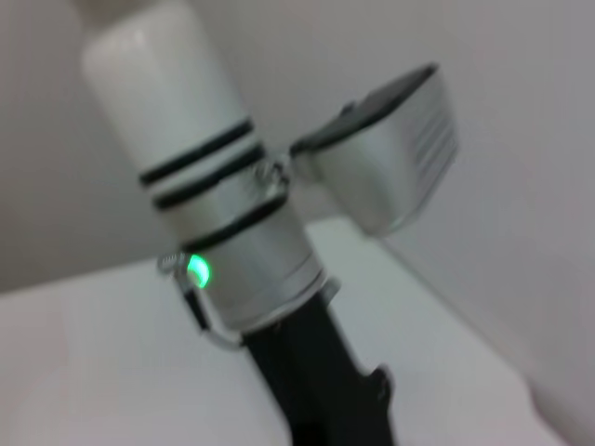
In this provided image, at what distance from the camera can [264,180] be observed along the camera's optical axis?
286 millimetres

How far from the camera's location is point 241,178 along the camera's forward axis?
0.28 m

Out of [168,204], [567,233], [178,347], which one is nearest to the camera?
[168,204]

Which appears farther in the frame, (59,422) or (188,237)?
(59,422)

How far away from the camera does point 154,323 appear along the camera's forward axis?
698 mm

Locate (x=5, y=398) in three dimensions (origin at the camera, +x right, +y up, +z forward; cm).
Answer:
(-31.5, -18.3, 59.9)

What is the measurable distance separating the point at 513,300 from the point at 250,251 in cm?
37.1

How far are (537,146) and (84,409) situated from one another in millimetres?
501

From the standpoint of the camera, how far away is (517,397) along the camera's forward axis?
0.57 meters

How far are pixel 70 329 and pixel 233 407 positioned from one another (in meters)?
0.25

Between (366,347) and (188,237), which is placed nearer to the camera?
(188,237)

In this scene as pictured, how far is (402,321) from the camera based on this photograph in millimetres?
679

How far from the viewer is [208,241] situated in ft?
0.94

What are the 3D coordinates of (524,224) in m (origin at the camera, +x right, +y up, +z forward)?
(0.203, 0.000, 0.520)

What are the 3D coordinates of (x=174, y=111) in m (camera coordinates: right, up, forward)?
(-0.061, 0.054, 0.268)

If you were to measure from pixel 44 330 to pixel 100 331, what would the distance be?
70 millimetres

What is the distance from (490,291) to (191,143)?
1.400 ft

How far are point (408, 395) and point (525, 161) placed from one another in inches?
10.22

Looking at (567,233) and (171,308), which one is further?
(171,308)

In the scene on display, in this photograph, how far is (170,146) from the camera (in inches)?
10.71

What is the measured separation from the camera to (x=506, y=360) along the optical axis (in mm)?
609

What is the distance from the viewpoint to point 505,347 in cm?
60.6

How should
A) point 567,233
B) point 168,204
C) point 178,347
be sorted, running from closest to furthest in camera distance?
point 168,204 < point 567,233 < point 178,347
